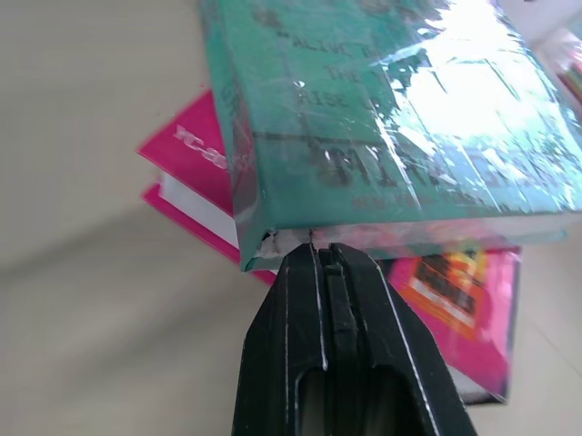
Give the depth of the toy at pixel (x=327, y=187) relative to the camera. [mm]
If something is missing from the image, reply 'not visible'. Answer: not visible
How far is the spot at (x=466, y=132) from where the picture was taken in mm? Answer: I'd say 139 mm.
Can you see the book? Yes or no? Answer: Yes.
Depth-wise, the spot at (x=438, y=359) or the spot at (x=138, y=211): which comes first? Answer: Should be the spot at (x=438, y=359).
